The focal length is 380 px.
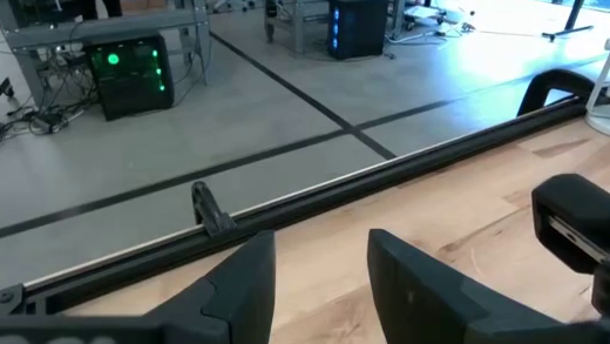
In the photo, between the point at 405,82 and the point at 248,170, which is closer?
the point at 248,170

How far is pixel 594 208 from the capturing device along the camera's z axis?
0.192 m

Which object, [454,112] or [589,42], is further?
[589,42]

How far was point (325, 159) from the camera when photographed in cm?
207.6

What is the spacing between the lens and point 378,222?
381 millimetres

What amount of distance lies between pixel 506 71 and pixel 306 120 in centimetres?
187.2

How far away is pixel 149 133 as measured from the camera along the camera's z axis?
234.8 centimetres

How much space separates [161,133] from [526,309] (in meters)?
2.481

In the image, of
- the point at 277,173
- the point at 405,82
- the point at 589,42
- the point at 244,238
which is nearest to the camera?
the point at 244,238

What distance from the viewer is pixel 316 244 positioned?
0.354 meters

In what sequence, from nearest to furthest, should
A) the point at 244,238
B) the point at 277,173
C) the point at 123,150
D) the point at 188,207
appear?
1. the point at 244,238
2. the point at 188,207
3. the point at 277,173
4. the point at 123,150

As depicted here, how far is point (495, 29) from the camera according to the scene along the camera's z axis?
404.8cm

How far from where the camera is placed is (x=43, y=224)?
5.387ft

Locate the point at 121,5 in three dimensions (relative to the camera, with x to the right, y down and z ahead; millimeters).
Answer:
(-1372, -1244, 2798)

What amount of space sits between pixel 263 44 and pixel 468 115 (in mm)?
2216

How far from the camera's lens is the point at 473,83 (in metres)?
2.961

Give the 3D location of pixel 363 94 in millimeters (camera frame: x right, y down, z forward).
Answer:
(420, -563, 2806)

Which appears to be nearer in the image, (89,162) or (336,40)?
(89,162)

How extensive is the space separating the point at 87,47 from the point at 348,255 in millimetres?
2546

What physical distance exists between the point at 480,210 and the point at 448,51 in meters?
3.615

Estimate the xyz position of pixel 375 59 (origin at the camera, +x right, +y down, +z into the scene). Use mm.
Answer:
(633, -1008, 3456)

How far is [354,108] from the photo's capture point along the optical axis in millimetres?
2614

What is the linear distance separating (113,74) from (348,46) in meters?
1.965
